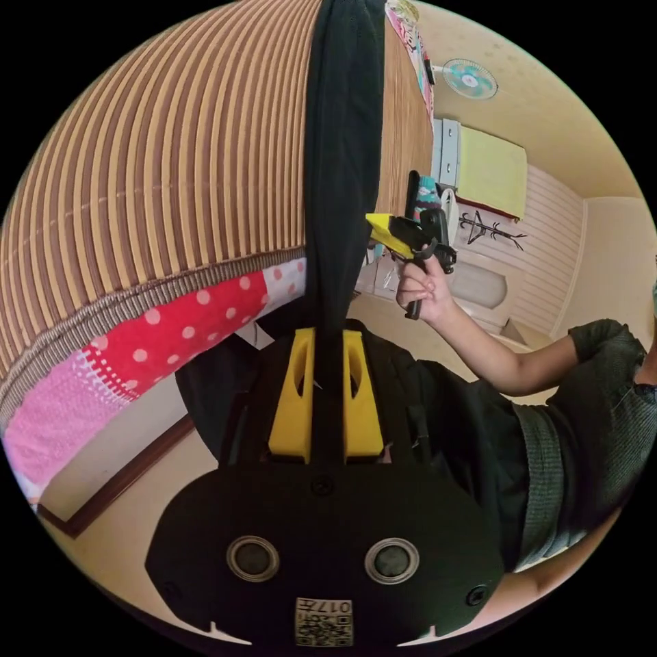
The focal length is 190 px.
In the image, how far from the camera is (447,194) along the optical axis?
907 mm

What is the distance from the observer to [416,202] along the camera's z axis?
2.439ft

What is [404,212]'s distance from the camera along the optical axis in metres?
0.746

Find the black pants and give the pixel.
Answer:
(342,157)

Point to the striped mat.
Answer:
(171, 157)

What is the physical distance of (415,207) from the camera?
754mm

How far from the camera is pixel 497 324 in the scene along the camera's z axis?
335.6cm

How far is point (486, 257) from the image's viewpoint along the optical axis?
9.163 ft

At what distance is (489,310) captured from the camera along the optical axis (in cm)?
329.5

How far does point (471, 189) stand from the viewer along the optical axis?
197.9cm
